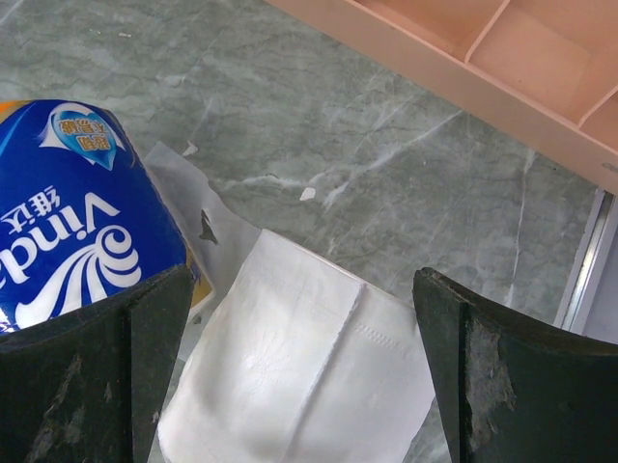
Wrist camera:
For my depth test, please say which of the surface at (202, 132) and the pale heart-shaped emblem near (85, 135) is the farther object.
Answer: The surface at (202, 132) is more distant.
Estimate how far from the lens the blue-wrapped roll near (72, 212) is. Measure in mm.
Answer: It's 139 mm away.
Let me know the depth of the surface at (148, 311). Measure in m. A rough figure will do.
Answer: Roughly 0.11 m.
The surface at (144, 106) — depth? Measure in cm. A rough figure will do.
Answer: I'd estimate 23 cm.
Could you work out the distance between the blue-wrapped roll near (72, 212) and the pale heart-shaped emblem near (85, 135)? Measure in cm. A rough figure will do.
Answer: ~3 cm
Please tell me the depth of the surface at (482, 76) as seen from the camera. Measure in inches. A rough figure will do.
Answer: It's roughly 8 in from the lens.
